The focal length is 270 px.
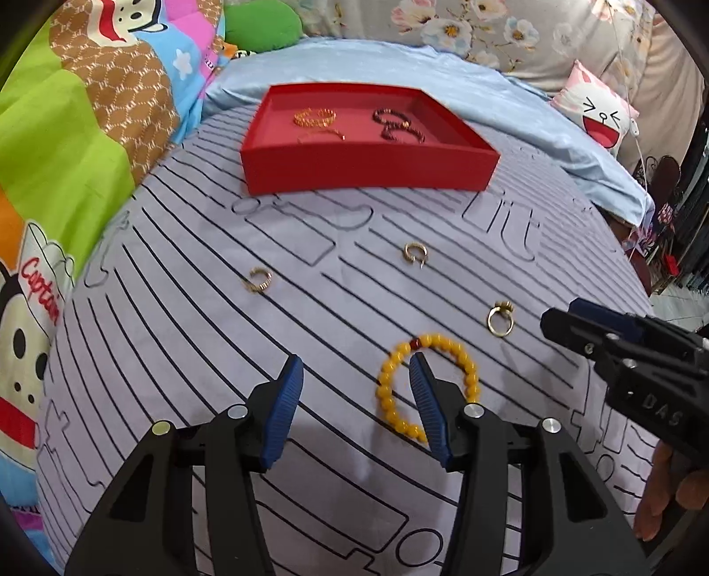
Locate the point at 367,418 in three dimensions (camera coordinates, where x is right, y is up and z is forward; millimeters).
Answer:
(7, -69, 133)

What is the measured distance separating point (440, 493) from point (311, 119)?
0.425 metres

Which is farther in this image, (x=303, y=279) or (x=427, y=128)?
(x=427, y=128)

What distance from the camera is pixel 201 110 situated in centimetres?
36.9

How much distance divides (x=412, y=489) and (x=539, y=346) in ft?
0.434

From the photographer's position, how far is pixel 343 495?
0.108m

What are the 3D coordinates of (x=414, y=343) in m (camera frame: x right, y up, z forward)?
(0.035, -0.033, 0.156)

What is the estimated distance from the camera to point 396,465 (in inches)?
4.67

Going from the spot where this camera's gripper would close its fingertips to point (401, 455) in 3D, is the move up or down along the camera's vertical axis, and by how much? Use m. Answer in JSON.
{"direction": "down", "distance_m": 0.053}

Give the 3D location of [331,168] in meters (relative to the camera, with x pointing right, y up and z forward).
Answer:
(-0.019, 0.101, 0.214)

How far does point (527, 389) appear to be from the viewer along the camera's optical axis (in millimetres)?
145

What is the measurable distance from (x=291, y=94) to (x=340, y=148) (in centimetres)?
24.1

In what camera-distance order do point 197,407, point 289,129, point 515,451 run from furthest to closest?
point 289,129
point 197,407
point 515,451

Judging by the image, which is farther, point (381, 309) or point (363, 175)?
point (363, 175)

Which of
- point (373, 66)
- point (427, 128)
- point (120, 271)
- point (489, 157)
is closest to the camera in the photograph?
point (120, 271)

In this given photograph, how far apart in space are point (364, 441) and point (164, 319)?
14.8cm

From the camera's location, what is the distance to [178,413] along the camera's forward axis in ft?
0.396

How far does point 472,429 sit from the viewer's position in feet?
0.224

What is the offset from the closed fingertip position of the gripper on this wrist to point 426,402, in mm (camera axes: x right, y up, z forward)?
(27, -7, -39)

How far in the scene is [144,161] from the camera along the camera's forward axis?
0.794ft

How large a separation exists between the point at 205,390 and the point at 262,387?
0.068 meters

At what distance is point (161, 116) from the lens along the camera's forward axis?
250mm

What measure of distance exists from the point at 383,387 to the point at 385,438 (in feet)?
0.094

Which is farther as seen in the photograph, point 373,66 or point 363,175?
point 373,66

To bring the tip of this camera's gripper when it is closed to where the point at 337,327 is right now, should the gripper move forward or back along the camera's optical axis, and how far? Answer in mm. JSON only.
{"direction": "forward", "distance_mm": 32}

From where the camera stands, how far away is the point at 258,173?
0.671ft

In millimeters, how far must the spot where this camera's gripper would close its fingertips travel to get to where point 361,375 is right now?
22
